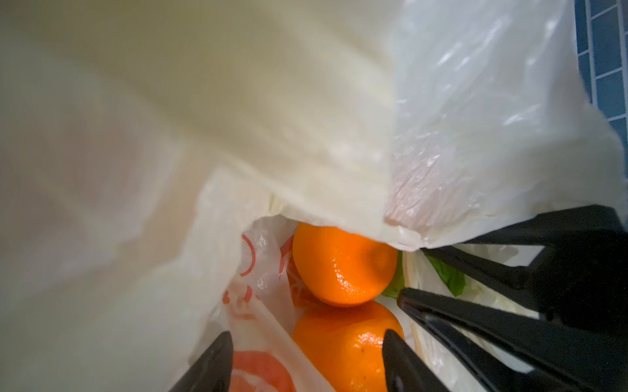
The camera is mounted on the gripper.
Query: What is the distance that the fingertips are from the orange seen at column 356, row 338, in inches? Answer in JSON.
Result: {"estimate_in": 1.8}
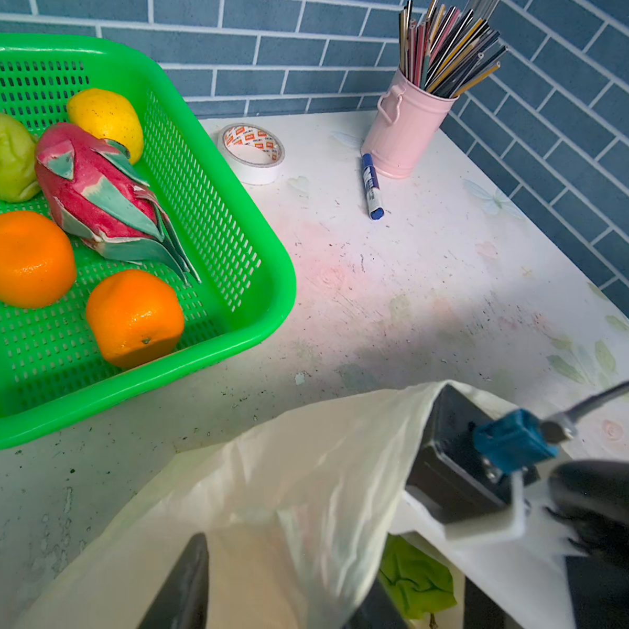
Query: What is the distance that the fingertips are from the orange seen at column 23, row 252, in inches? Answer in JSON.
Result: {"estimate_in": 11.4}
